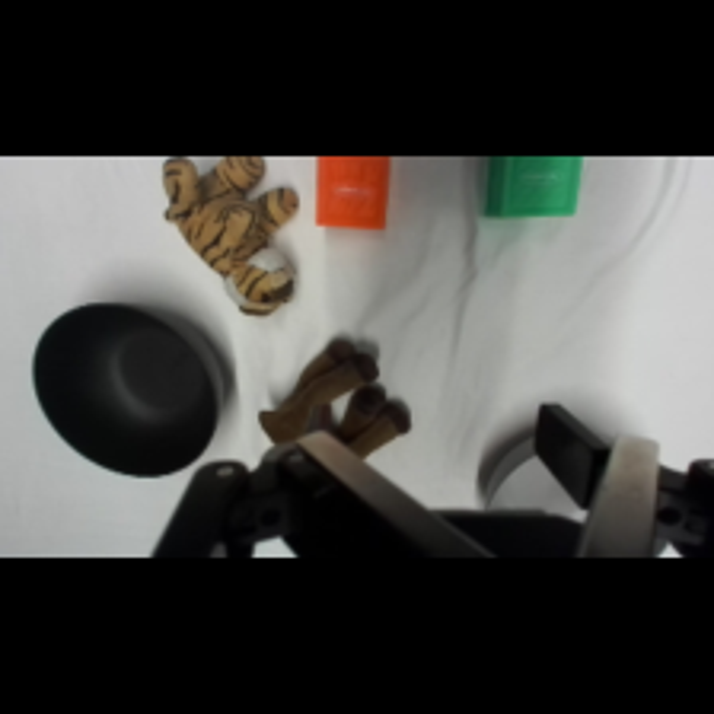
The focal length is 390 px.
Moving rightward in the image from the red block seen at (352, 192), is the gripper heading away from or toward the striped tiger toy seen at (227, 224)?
away from
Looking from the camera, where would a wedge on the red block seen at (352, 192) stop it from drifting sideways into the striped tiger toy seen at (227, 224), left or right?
left
